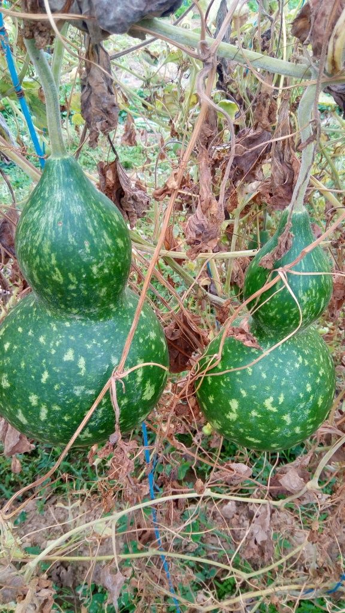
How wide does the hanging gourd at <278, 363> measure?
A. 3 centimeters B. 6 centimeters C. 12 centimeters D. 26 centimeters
C.
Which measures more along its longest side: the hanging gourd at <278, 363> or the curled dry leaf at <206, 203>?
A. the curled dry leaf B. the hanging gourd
B.
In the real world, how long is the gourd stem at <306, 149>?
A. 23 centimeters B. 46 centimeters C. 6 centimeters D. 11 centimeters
D.
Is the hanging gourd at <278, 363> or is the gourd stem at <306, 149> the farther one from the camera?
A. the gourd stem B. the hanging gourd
B.
